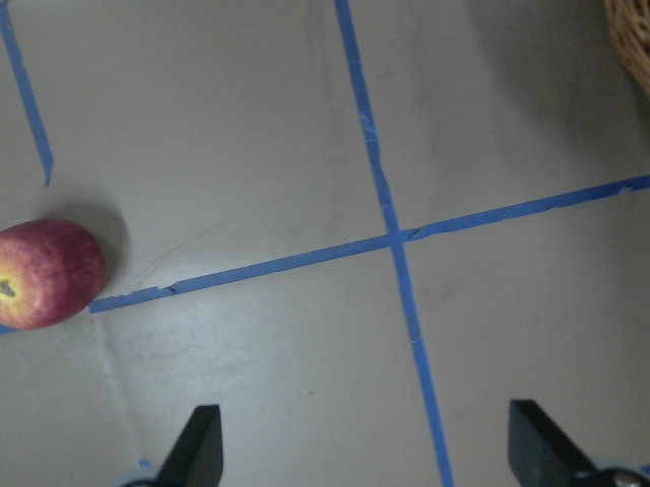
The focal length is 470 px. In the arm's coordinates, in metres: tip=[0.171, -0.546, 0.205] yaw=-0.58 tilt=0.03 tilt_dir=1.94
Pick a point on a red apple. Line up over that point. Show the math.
Red apple: pixel (53, 269)
Going straight down, the gripper lands at: (349, 291)
Gap right in the image: about -0.198 m
Gap up in the image: about 0.030 m
Image right, in the arm's axes = (cos(yaw), sin(yaw)) = (cos(-0.58), sin(-0.58)) = (0.836, -0.548)
Image up, in the arm's axes = (-sin(yaw), cos(yaw)) = (0.548, 0.836)
Move = gap right * image right + gap up * image up = -0.198 * (0.836, -0.548) + 0.030 * (0.548, 0.836) = (-0.149, 0.134) m
Target = tip + move = (0.171, -0.546) + (-0.149, 0.134) = (0.022, -0.412) m
Length of the move = sqrt((-0.149)^2 + 0.134^2) = 0.200 m
Lined up to begin with (within 0.02 m)? 0.200 >= 0.02, so no
